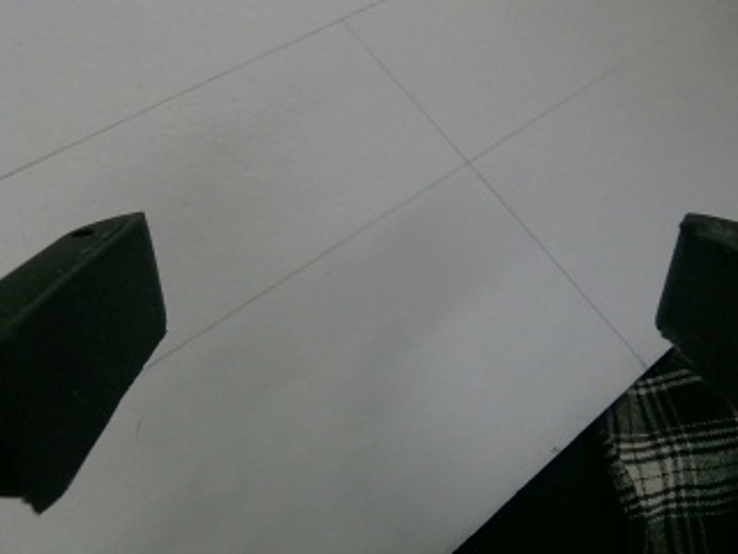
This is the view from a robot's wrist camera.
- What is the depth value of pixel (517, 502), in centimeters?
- 16.7 cm
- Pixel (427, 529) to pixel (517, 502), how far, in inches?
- 1.3 in
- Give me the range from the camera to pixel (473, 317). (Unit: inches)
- 7.4 in
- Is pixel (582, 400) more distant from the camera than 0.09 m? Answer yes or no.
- yes
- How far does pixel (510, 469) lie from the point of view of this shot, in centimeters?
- 17.0 cm
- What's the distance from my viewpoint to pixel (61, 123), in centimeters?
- 19.8 cm
